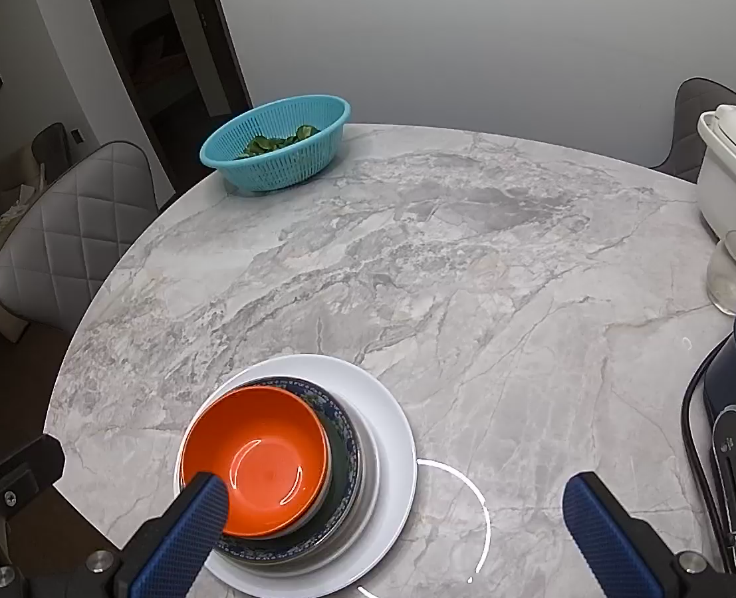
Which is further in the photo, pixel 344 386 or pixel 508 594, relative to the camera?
pixel 344 386

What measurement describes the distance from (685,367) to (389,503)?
13.02 inches

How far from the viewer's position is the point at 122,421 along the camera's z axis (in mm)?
398

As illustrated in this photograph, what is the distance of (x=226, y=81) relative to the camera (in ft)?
8.18

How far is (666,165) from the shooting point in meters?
0.85

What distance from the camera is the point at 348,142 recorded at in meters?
0.71

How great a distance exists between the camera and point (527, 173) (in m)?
0.58

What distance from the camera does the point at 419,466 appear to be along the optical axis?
0.32 m

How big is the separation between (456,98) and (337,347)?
2.970 feet

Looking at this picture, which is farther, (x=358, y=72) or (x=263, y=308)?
(x=358, y=72)

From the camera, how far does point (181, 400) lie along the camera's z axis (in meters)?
0.40

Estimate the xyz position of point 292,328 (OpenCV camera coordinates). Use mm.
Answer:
(-83, 31, 441)

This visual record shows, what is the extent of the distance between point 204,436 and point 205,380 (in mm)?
145

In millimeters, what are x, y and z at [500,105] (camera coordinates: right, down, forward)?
(346, -540, 986)

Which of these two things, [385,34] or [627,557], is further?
[385,34]

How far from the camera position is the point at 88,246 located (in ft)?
2.45

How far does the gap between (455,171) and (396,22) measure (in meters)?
0.64

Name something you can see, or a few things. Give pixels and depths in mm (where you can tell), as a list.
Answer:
- dark blue patterned bowl (343, 449): 269 mm
- teal colander (277, 144)
- orange bowl (256, 459): 289 mm
- marble table (426, 270): 464 mm
- white plate (393, 449): 309 mm
